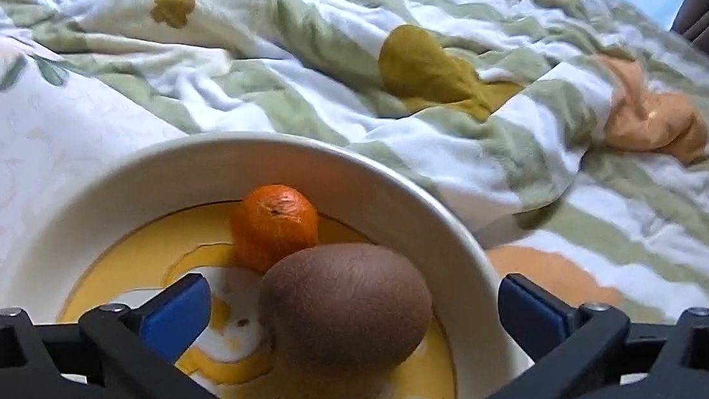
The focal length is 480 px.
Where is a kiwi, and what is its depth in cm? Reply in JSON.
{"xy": [335, 305], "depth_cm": 14.7}
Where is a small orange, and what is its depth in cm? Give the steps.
Location: (274, 221)
Edges: (234, 244), (311, 203)
Size in the image = √((311 - 234)² + (244 - 203)²) = 87 px
Real size ≈ 3.4 cm
Distance = focal length × real size / size in the image = 480 × 3.4 / 87 = 18.8 cm
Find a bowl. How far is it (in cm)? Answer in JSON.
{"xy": [200, 170], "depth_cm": 20.0}
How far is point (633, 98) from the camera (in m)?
0.593
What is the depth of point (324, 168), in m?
0.204
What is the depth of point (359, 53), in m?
0.570
